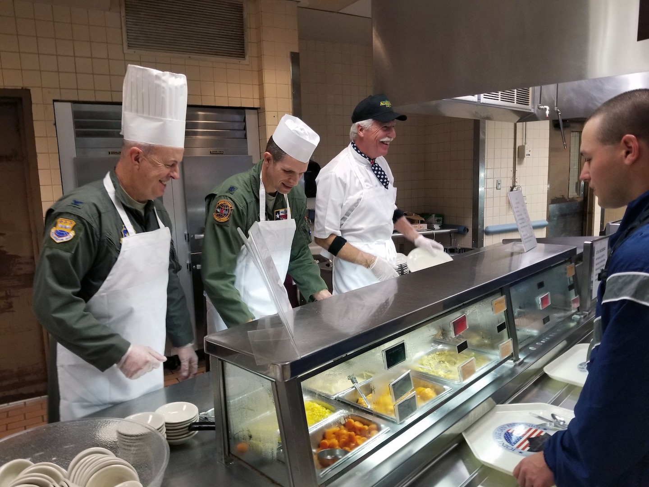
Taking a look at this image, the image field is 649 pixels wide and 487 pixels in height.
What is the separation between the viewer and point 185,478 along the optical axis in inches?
43.8

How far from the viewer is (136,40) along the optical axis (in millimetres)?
3688

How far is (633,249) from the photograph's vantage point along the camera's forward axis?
3.04ft

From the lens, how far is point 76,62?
3488 mm

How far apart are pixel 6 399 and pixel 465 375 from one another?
12.5 ft

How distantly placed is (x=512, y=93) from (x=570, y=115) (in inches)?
26.9

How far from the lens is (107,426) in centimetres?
114

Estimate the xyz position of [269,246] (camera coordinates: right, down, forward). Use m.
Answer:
(-0.26, 0.02, 2.16)

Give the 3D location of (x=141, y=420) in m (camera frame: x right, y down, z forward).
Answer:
(-0.49, 0.48, 1.24)

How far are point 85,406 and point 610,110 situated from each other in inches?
71.9

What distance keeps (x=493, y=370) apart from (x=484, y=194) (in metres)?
4.00

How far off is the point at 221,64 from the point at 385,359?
350 cm

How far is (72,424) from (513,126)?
17.6 feet

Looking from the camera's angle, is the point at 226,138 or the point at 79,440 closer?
the point at 79,440

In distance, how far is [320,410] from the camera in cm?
136

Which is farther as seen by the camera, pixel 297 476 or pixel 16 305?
pixel 16 305

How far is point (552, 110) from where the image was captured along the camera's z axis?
9.62ft

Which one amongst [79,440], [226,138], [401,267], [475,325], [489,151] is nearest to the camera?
[79,440]

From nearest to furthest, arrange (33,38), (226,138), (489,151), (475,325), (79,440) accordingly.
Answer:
1. (79,440)
2. (475,325)
3. (33,38)
4. (226,138)
5. (489,151)

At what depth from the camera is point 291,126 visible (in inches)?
81.0

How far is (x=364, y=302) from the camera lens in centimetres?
144

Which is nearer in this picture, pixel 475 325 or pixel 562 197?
pixel 475 325

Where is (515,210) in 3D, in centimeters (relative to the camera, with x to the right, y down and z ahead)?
(91, -16, 218)
